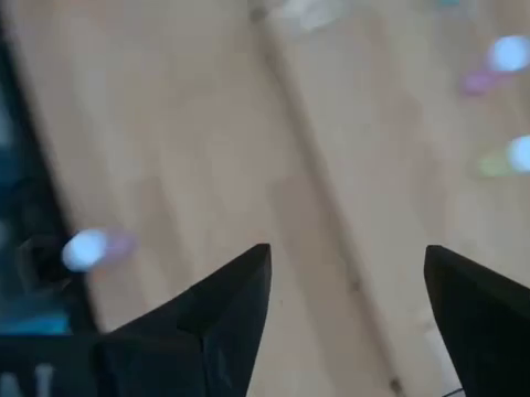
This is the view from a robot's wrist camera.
Query: If the end effector should aim straight at the white cap at (510, 56), what in-plane move is needed (centimetres)? No need to be exact. Count right and up as positive.
Result: (+13, +6)
Query: At what distance from the camera does the white cap at (510, 56) appear (centimetres)? No need to be exact.
Result: 27
